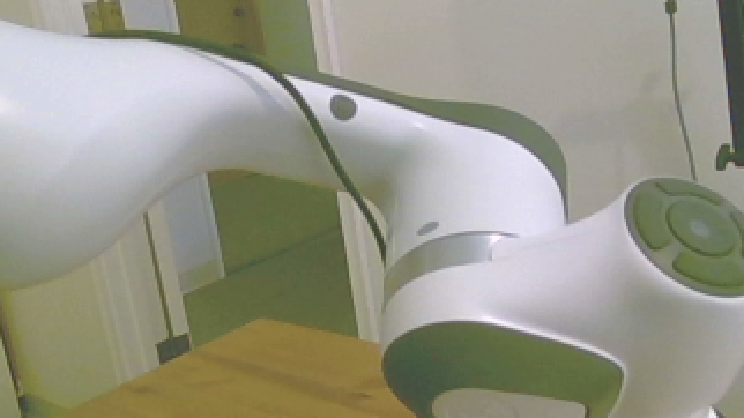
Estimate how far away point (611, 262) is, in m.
0.391
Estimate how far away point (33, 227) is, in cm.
34.3
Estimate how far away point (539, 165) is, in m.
0.475
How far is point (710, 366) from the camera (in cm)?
40.4
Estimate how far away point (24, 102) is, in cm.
33.9
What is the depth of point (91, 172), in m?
0.350
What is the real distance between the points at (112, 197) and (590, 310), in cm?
20.6
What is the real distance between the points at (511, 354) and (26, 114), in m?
0.220
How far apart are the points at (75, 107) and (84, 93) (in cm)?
0.9
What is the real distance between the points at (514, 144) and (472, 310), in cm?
11.2
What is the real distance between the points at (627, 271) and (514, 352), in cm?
6.0
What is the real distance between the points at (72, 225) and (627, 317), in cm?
23.2
